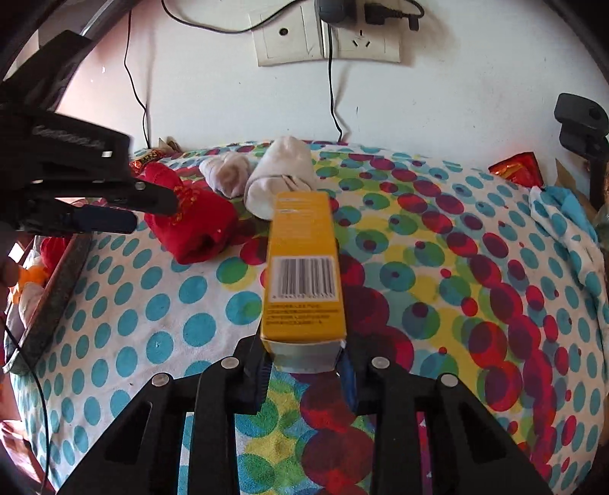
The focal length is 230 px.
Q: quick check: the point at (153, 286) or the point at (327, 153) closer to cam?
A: point at (153, 286)
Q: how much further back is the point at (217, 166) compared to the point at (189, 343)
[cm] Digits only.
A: 7.5
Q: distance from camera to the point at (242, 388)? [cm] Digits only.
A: 6.8
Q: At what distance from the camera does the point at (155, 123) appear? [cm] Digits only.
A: 31.8
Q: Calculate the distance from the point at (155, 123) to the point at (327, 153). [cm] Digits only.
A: 33.6
